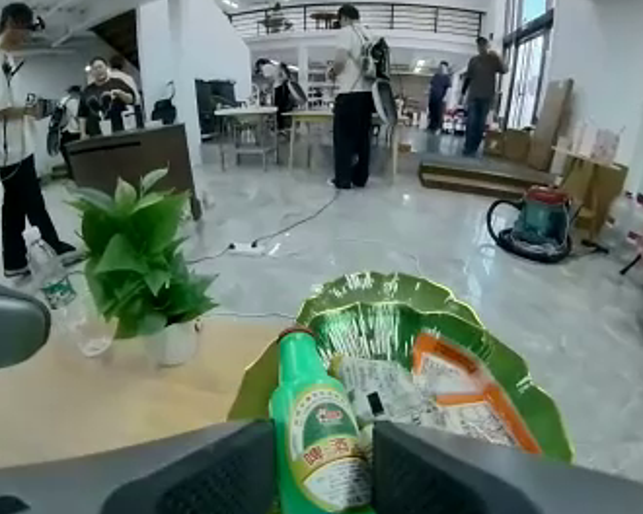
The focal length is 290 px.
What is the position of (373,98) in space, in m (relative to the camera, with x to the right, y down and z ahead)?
(0.481, -1.506, 2.603)

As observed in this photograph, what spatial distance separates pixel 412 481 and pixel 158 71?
5492 mm

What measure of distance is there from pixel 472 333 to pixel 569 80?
437.8cm

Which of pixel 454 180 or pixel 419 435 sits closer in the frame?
pixel 419 435

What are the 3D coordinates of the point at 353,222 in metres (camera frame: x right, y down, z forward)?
(0.247, -0.265, 2.257)

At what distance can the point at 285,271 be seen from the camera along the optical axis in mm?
1631

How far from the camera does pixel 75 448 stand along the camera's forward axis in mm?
302

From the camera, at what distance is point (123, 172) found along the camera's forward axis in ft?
5.668

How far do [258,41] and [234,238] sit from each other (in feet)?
15.044

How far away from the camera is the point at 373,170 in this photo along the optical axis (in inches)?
143.43

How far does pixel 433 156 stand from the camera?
3.665 meters

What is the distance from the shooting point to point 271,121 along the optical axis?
12.759ft

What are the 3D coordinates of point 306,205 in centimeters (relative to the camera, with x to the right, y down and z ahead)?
(-13.0, -45.9, 259.1)

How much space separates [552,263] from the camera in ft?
5.693

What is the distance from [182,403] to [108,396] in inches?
5.46

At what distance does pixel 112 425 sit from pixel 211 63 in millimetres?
5298

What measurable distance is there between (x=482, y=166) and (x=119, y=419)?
400.0 centimetres

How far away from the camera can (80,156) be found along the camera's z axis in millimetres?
1749

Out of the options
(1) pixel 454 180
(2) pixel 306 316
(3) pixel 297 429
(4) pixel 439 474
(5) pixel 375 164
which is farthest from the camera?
(5) pixel 375 164

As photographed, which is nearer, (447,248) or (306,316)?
(306,316)

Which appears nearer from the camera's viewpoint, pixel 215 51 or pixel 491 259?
pixel 491 259

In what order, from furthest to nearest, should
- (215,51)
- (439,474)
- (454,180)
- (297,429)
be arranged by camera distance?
1. (215,51)
2. (454,180)
3. (297,429)
4. (439,474)

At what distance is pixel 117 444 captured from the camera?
0.322 meters
